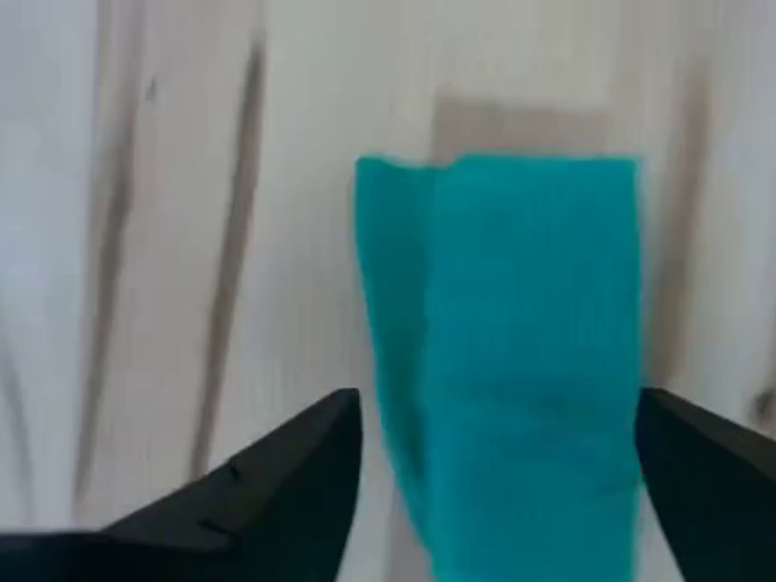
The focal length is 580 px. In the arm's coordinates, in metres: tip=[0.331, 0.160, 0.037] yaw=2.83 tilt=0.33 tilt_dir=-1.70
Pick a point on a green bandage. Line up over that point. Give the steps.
Green bandage: at (505, 308)
Going straight down, the gripper lands at: (506, 420)
Error right in the image: about 0.000 m
Error up in the image: about 0.021 m
Image right, in the arm's axes = (cos(yaw), sin(yaw)) = (cos(2.83), sin(2.83)) = (-0.952, 0.307)
Image up, in the arm's axes = (-sin(yaw), cos(yaw)) = (-0.307, -0.952)
Move = error right * image right + error up * image up = 0.000 * (-0.952, 0.307) + 0.021 * (-0.307, -0.952) = (-0.006, -0.020) m
Goal = tip + move = (0.331, 0.160) + (-0.006, -0.020) = (0.325, 0.140) m
Length of the move = sqrt((-0.006)^2 + (-0.020)^2) = 0.021 m
Lined up before the move (within 0.02 m)? 0.021 >= 0.02, so no
